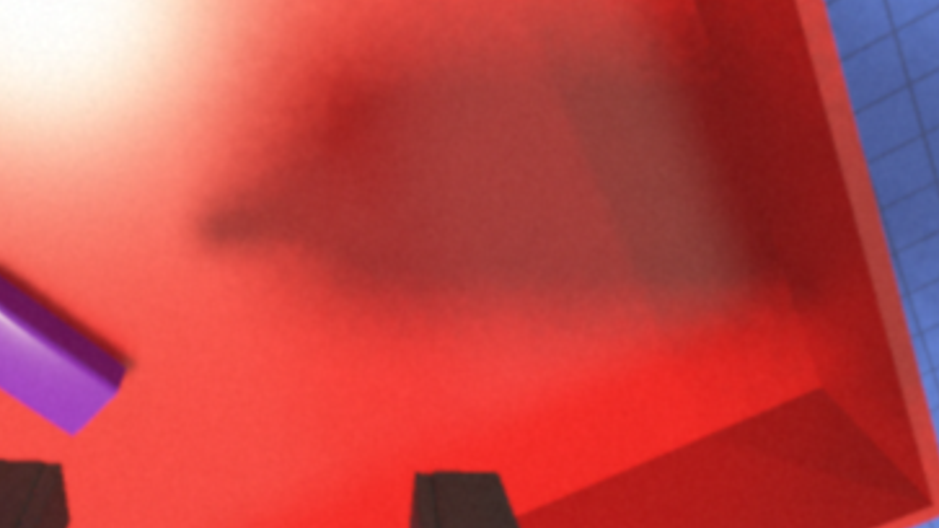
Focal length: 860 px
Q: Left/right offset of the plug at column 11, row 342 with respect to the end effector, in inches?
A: left: 2.0 in
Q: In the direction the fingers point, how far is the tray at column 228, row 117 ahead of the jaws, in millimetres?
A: 70 mm
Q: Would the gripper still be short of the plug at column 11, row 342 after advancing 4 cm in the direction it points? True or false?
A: true
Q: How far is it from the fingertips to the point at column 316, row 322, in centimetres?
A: 7.2 cm
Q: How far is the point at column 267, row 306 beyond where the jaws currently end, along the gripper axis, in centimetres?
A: 6.9 cm
